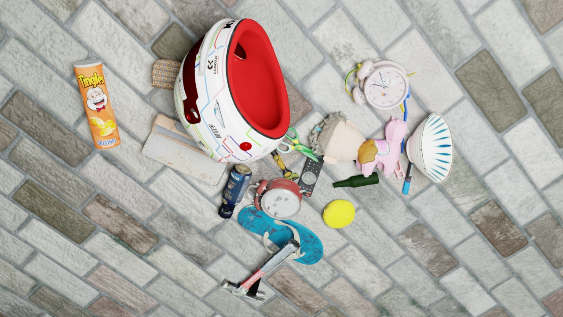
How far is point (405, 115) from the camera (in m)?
1.039
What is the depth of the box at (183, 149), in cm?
103.0
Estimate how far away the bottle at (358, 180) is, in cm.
111.0
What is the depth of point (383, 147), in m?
1.007
